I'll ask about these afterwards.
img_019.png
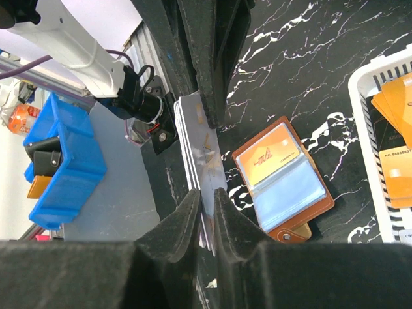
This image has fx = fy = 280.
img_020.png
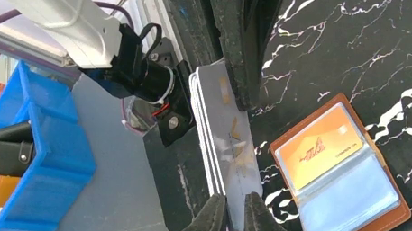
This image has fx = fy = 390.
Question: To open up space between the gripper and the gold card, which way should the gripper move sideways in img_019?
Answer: left

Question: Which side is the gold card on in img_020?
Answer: right

